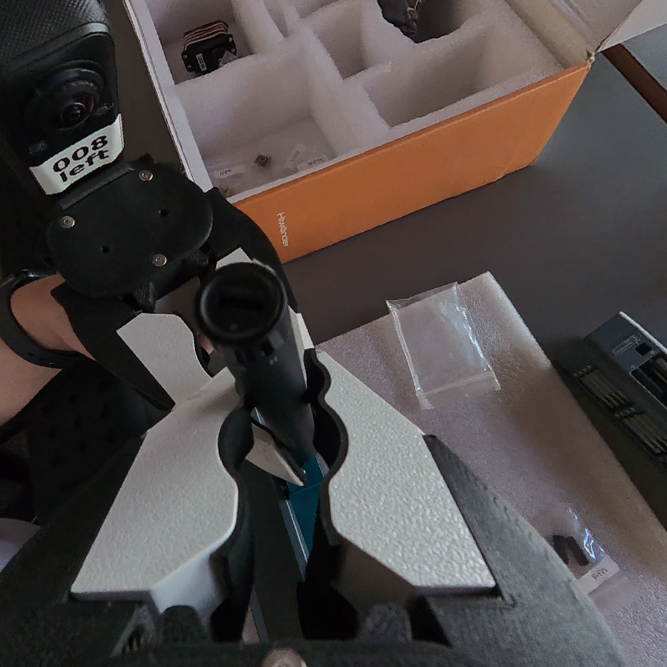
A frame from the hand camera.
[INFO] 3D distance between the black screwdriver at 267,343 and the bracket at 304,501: 18.1 cm.
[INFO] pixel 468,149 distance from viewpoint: 33.9 cm.
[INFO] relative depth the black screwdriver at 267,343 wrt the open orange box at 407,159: -23.9 cm.
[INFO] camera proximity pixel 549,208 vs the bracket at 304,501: The bracket at 304,501.
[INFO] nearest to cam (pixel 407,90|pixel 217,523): Pixel 217,523.
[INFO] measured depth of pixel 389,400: 31.0 cm.
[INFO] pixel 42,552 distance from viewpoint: 5.9 cm.
